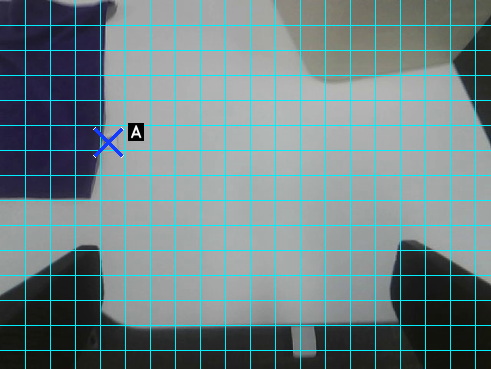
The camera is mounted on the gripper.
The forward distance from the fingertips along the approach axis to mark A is three hundred twelve millimetres.
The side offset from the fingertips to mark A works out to one hundred forty-five millimetres to the left.
